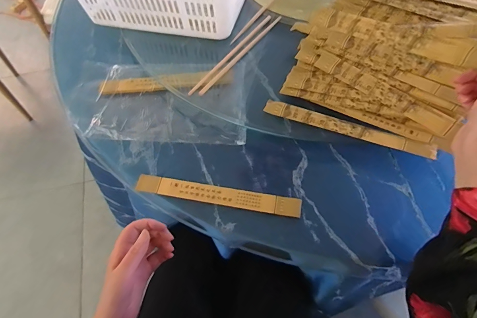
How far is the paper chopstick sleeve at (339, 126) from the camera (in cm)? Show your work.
Edges: (266, 105), (437, 154)
Real size ~ 27.7 cm
Size in the image = sqrt((437 - 266)**2 + (154 - 105)**2) = 178 px
Focal length ~ 310 px
Depth = focal length * real size / size in the image = 310 * 27.7 / 178 = 48.2 cm
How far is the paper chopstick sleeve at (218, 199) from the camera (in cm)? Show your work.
Edges: (137, 182), (301, 209)
Real size ~ 26.3 cm
Size in the image = sqrt((301 - 137)**2 + (209 - 182)**2) = 166 px
Depth = focal length * real size / size in the image = 310 * 26.3 / 166 = 49.1 cm
